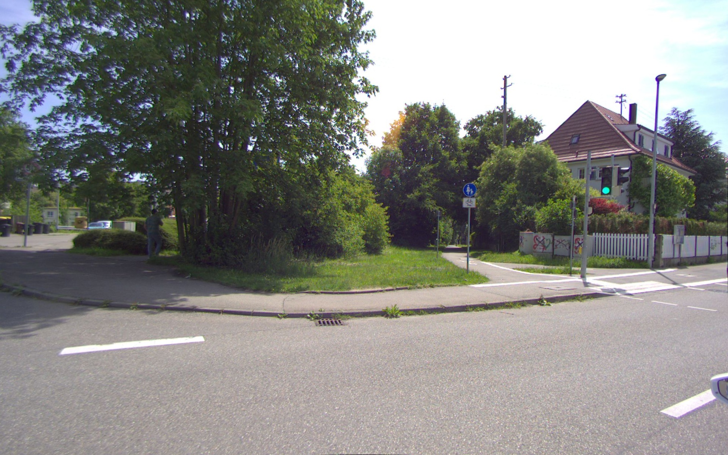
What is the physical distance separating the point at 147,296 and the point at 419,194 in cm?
3033

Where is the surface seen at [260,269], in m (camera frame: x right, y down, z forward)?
(-3.23, 1.14, 11.35)

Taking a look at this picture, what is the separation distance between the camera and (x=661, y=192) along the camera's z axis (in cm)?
2627

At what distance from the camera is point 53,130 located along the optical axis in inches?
417

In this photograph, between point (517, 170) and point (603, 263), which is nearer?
point (603, 263)

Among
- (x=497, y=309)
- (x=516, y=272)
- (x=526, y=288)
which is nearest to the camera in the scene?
(x=497, y=309)

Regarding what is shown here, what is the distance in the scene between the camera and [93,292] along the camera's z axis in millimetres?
7223

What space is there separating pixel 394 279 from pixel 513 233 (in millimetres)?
17370

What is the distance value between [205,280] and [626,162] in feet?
102

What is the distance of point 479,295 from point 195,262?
914 centimetres

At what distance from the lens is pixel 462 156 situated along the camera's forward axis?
3994 centimetres

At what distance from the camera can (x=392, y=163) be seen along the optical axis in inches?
1414

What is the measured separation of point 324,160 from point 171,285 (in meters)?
6.46

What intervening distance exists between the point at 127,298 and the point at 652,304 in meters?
10.9

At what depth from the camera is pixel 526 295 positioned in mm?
8314

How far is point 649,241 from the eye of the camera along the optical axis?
16.6 metres

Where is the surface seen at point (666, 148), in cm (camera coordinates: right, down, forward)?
(2764, -723, 3449)

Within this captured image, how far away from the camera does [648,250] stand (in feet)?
54.5

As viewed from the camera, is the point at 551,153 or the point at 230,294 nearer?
the point at 230,294

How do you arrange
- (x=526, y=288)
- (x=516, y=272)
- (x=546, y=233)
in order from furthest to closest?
(x=546, y=233) > (x=516, y=272) > (x=526, y=288)

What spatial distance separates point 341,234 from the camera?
1916 centimetres

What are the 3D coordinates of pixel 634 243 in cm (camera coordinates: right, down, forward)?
(1221, 59, 1706)

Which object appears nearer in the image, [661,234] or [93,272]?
[93,272]
